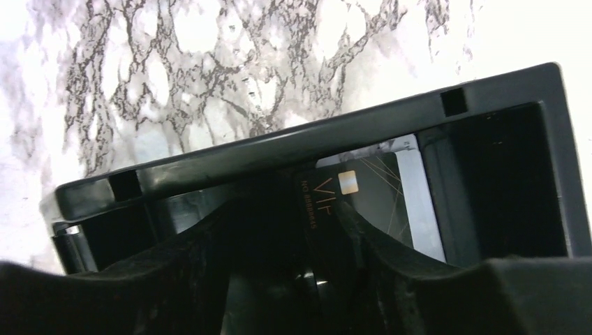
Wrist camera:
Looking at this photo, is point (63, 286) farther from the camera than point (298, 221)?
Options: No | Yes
No

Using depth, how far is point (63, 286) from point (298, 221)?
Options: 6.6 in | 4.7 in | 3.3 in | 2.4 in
4.7 in

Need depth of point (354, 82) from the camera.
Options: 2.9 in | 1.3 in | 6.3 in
6.3 in

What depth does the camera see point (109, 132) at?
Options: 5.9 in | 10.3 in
5.9 in

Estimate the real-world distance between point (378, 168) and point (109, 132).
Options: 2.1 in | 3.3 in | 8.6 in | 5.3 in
5.3 in

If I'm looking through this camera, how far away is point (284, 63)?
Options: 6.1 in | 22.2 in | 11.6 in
6.1 in

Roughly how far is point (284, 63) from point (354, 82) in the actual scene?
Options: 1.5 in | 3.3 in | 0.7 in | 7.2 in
1.5 in

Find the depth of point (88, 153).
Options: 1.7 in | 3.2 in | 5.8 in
5.8 in

